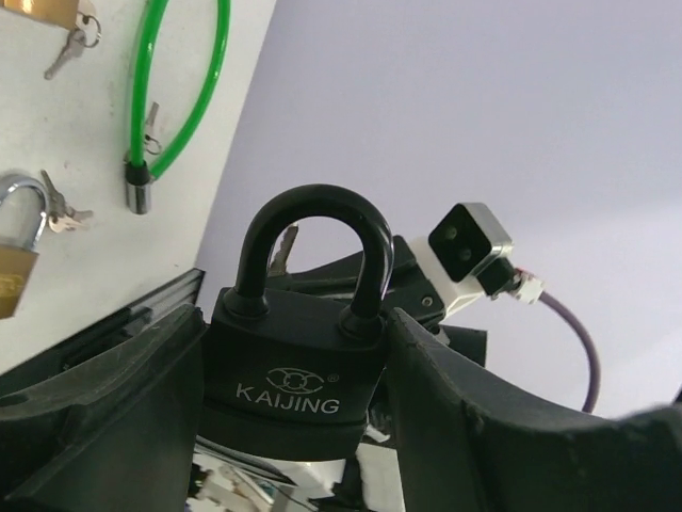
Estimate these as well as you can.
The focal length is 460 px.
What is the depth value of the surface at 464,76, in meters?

0.758m.

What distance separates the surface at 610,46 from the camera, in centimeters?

74.7cm.

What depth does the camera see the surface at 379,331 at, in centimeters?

13.6cm.

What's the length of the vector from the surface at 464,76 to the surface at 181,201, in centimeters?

48.9cm.

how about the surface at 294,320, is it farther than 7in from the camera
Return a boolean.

False

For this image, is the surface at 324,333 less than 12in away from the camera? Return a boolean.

True

